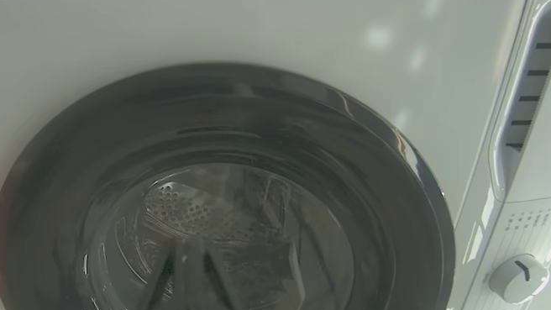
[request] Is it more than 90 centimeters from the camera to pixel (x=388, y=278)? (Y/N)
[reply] N
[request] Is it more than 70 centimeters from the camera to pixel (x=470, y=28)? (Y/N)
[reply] N
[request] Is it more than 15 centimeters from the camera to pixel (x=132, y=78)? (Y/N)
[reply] Y
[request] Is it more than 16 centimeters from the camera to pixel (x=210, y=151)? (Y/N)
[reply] Y
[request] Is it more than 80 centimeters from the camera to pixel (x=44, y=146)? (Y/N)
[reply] N
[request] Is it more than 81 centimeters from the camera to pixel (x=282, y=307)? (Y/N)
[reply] N
